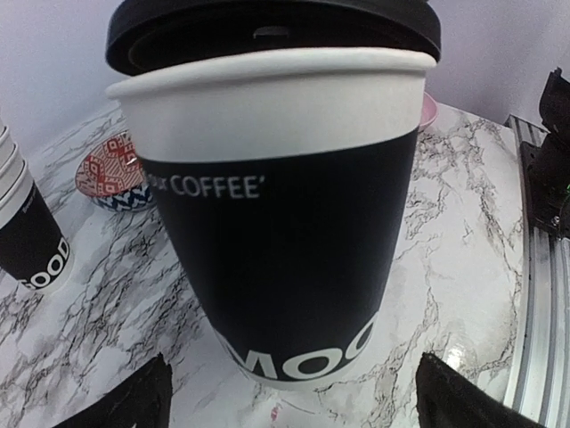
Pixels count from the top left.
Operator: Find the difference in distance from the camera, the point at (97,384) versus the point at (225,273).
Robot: 10.4 cm.
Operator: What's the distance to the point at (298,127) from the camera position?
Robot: 4.5 cm.
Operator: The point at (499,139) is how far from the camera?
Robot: 37.9 cm.
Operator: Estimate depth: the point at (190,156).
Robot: 4.9 cm.
